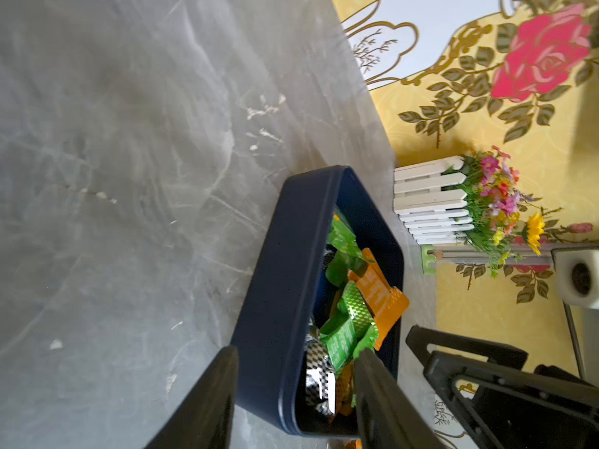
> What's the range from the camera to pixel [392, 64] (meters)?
0.438 meters
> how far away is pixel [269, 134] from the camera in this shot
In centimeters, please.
23.0 centimeters
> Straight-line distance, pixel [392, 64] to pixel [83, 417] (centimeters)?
53.4 centimeters
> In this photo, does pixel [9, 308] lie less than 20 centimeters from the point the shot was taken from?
yes
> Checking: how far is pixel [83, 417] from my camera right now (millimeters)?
116 millimeters
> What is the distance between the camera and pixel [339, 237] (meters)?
0.267 meters
